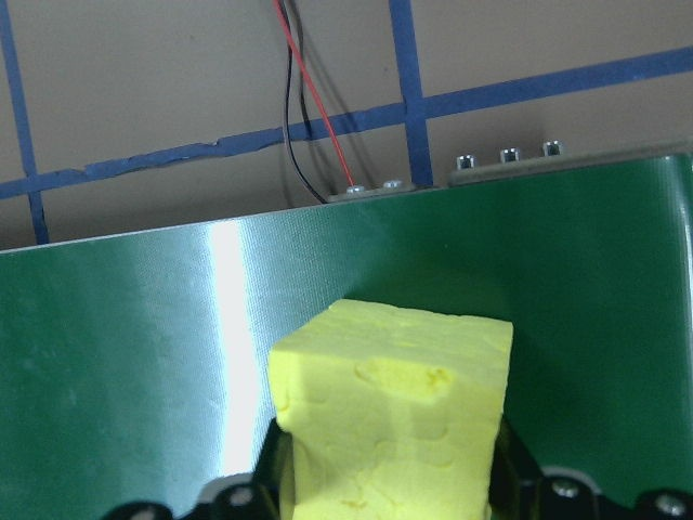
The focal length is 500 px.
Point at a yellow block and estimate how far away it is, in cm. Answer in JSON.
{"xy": [388, 394], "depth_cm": 13.2}
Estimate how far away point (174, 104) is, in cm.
27.5
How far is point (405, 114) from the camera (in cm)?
24.1
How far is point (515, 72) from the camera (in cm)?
22.5
